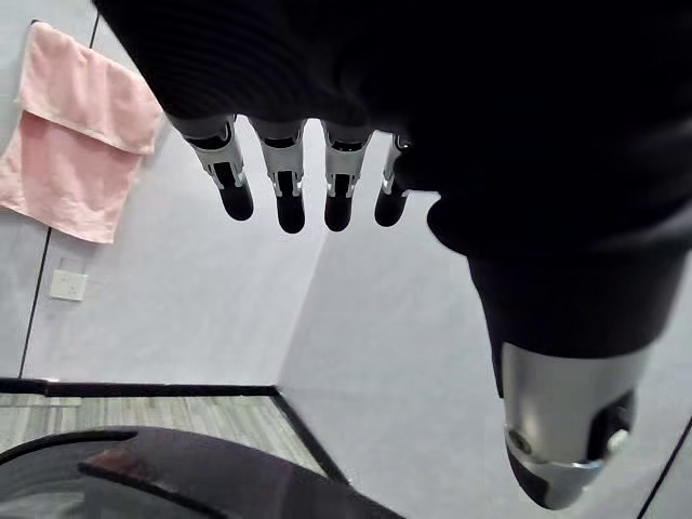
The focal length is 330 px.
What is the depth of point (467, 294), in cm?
89.2
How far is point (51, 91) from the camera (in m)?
0.776
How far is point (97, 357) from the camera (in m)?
1.010
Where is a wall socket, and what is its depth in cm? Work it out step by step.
Location: (66, 287)
Edge pixels: (65, 300), (70, 271)
Size in pixels = sqrt((70 - 65)^2 + (300 - 271)^2) = 29 px
Real size: about 8.4 cm
Depth = focal length * real size / size in pixels = 330 * 8.4 / 29 = 95.6 cm
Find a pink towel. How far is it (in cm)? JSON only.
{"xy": [76, 130], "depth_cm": 82.2}
